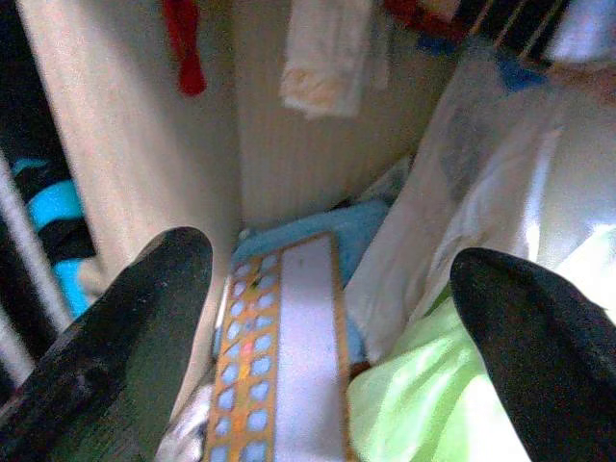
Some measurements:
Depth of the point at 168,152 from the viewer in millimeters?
445 millimeters
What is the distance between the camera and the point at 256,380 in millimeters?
567 millimeters
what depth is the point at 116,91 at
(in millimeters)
347 millimeters
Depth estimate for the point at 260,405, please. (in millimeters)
537 millimeters
